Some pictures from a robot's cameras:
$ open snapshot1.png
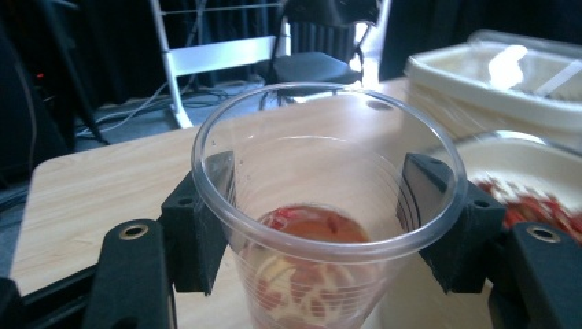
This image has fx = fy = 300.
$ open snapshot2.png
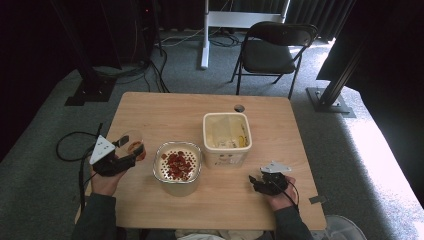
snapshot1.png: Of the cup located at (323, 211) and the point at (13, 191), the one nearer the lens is the cup located at (323, 211).
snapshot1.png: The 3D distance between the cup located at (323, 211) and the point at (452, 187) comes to 77 millimetres.
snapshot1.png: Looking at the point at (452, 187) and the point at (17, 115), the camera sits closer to the point at (452, 187).
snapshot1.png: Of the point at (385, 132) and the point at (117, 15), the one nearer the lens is the point at (385, 132).
